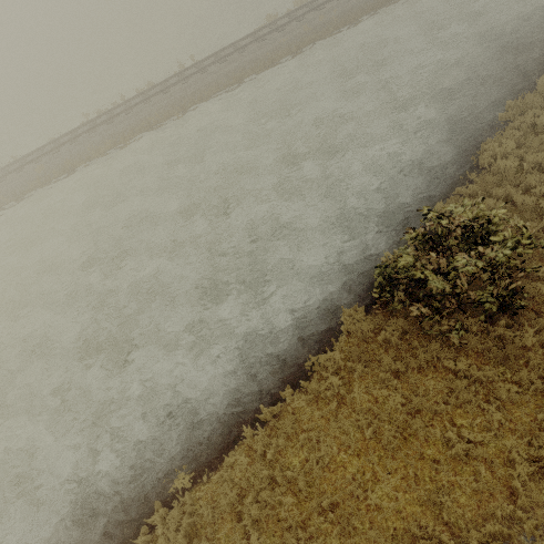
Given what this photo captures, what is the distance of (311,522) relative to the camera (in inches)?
271

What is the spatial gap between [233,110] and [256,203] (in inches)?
374

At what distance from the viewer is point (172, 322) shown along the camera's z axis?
12.0m

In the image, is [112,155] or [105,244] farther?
[112,155]

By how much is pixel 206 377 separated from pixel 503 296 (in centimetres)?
749

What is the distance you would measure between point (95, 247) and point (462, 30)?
20.5m

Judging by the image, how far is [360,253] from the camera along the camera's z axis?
11.4m

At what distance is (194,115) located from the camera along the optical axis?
2300cm

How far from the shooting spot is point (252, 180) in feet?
53.3

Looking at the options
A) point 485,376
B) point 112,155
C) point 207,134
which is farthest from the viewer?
point 112,155

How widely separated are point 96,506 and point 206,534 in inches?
131

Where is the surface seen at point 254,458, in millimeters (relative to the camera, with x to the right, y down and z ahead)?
(-427, 4424, 8033)

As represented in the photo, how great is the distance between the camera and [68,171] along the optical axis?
2313cm

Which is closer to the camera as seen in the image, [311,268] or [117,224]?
[311,268]

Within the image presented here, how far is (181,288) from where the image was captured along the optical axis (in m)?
13.0

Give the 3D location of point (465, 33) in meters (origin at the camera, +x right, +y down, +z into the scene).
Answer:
(9.06, -11.10, 18.35)

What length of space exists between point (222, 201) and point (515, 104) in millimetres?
11241

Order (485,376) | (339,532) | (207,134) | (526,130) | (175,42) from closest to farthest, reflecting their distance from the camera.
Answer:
(339,532)
(485,376)
(526,130)
(207,134)
(175,42)

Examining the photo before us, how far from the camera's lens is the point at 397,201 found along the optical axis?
12.4 m

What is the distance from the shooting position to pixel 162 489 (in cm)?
819

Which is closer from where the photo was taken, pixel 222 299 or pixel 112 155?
pixel 222 299

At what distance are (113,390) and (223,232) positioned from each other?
7.19m

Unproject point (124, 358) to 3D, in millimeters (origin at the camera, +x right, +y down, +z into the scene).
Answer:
(-5047, 2971, 11618)
